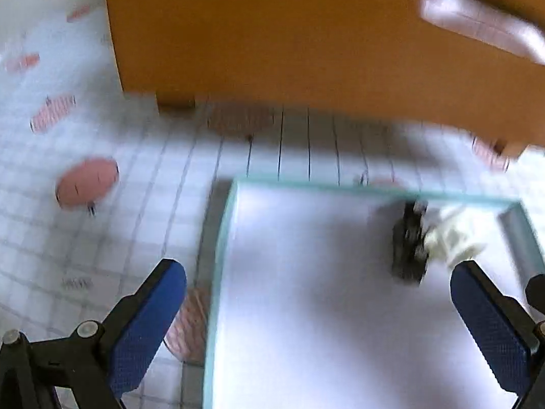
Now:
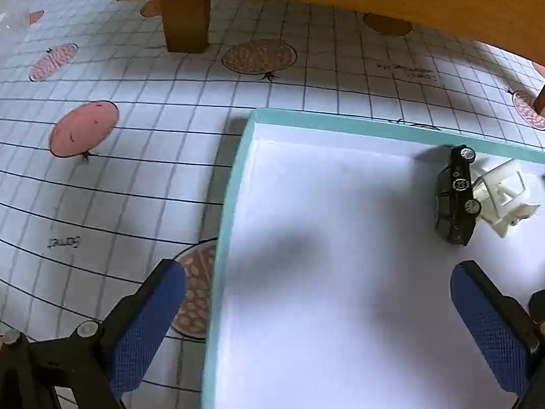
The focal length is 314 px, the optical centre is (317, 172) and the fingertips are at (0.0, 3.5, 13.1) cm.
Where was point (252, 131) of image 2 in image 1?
[236, 193]
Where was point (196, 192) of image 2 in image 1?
[191, 241]
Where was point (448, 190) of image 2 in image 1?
[401, 239]
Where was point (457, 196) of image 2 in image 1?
[409, 244]
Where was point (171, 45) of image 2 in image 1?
[162, 107]
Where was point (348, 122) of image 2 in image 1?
[317, 186]
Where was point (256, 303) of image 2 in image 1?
[245, 333]
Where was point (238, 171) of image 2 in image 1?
[226, 225]
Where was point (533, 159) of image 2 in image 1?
[485, 203]
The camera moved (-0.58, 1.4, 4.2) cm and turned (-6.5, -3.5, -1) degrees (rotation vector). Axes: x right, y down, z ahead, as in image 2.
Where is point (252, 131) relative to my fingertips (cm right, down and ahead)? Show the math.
Match in image 1: (236, 193)
Lens distortion: small
Corrected for the turn = (236, 193) rotated by (6.5, 3.5, 1) degrees = (256, 156)
Disparity in y = 156 - 131 = 25 px
Pixels from centre = 156 - 172 = -16 px
Depth = (focal length · move down - pixels from centre · move ahead) / disparity = (314 · 1.4 - (-16) · 4.2) / 25 = (439.6 - (-67.2)) / 25 = 506.8 / 25 = 20.3 cm
Right of the camera = (x - centre x) · depth / focal length = (252 - 317) · 20.3 / 314 = -4.2 cm
Down from the camera = (y - centre y) · depth / focal length = (131 - 172) · 20.3 / 314 = -2.7 cm
From the fingertips = (right, down, depth) - fingertips = (-4.2, -2.7, 20.3) - (0.0, 3.5, 13.1) = (-4.2, -6.2, 7.2) cm
If I closed now, would that point be between the fingertips? no
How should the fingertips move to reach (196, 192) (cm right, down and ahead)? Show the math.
Match in image 1: (191, 241)
Lens distortion: too large to triangulate
Depth by eye ≈ 19.3 cm
Right of the camera ≈ -7.8 cm
Down from the camera ≈ 1.3 cm
From the fingertips = (right, down, depth) - fingertips = (-7.8, 1.3, 19.3) - (0.0, 3.5, 13.1) = (-7.8, -2.2, 6.2) cm
If I closed now, would that point be between the fingertips? no
